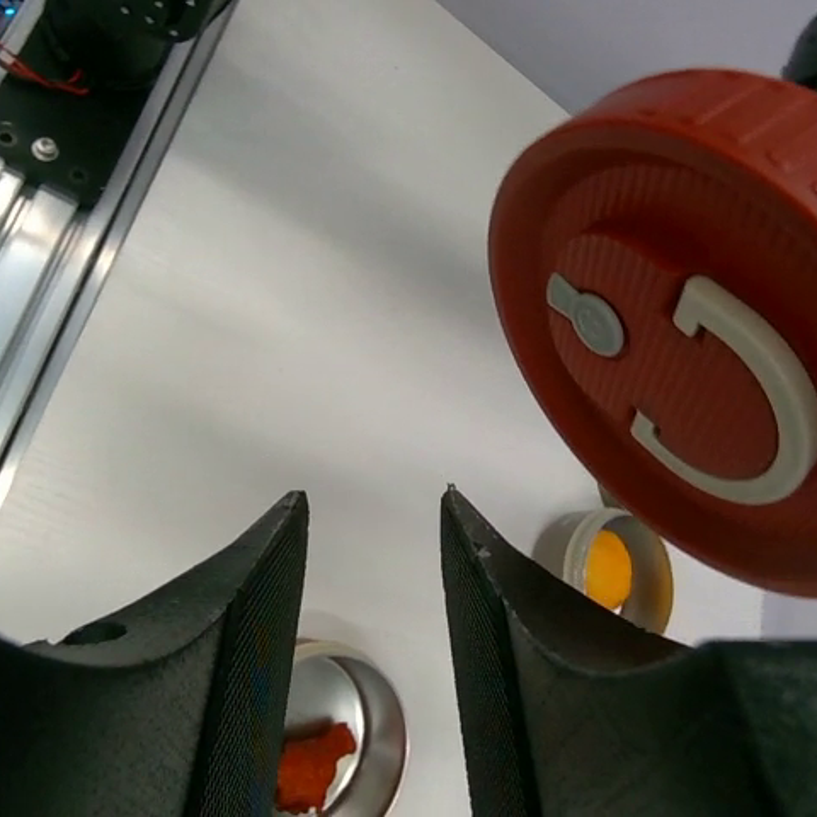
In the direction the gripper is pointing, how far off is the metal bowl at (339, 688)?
6cm
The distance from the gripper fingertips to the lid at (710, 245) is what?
9cm
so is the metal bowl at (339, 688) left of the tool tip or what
yes
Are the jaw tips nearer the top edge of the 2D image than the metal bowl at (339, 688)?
yes
